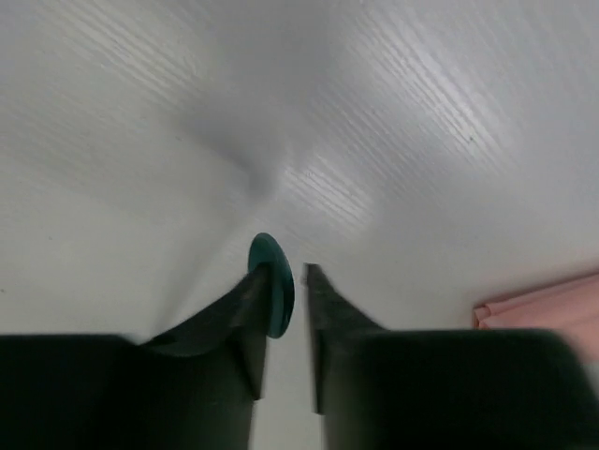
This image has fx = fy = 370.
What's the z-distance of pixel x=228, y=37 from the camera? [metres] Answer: 0.14
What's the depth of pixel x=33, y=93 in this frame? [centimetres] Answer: 14
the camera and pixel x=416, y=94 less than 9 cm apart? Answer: no
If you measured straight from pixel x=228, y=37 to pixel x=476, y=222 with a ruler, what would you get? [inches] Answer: 6
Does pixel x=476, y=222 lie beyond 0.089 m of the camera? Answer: yes
